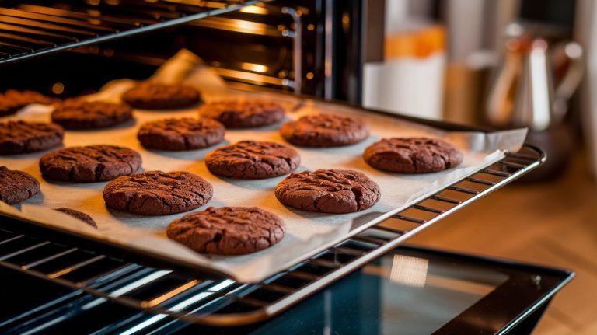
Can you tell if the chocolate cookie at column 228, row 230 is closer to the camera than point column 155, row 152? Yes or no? yes
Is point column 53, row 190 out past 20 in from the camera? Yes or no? yes
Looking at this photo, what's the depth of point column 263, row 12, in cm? about 99 cm
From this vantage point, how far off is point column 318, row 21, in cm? about 94 cm
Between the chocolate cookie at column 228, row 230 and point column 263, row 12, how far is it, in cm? about 31 cm
